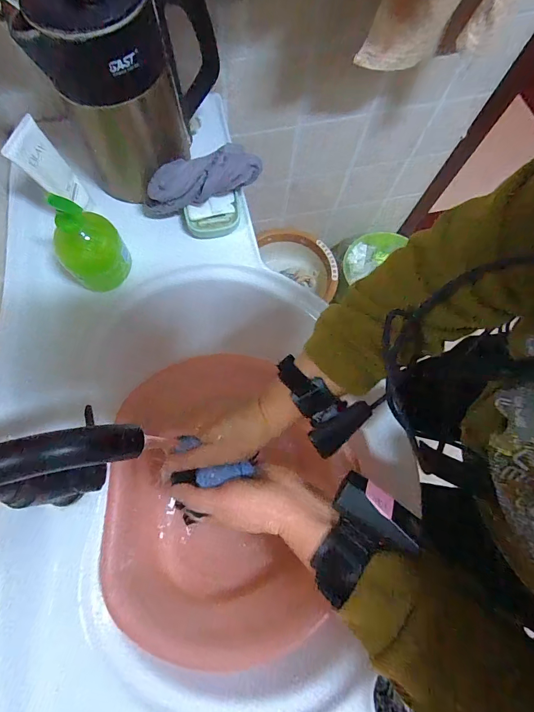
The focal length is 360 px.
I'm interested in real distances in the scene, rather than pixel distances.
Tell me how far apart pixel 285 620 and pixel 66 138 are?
78.6 centimetres

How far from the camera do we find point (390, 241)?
3.556ft

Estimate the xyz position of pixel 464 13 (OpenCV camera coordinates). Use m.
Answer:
(0.263, -0.467, 0.469)

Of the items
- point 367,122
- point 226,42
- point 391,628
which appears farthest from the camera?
point 367,122

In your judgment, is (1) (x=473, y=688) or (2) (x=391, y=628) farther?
(2) (x=391, y=628)

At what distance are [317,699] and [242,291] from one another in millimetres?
475

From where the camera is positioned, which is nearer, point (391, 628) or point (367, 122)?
point (391, 628)

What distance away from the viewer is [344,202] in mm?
933

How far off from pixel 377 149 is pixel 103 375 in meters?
0.755

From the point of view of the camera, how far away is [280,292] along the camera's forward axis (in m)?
0.519

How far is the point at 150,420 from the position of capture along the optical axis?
18.57 inches

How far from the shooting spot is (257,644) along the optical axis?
40.6 cm

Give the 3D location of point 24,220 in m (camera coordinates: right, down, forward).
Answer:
(-0.367, -0.208, 0.483)

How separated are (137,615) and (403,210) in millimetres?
1046

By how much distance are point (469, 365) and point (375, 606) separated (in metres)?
0.263

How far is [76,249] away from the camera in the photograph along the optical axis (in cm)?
40.7

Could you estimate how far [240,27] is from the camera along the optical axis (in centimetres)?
48.7

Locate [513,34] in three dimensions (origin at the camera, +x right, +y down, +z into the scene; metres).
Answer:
(0.417, -0.557, 0.607)

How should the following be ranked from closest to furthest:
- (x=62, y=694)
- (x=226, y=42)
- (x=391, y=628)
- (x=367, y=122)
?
(x=391, y=628)
(x=62, y=694)
(x=226, y=42)
(x=367, y=122)

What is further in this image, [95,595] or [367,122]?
[367,122]

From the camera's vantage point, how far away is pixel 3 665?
1.179 ft

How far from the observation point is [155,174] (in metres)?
0.456

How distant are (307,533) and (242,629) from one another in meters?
0.170
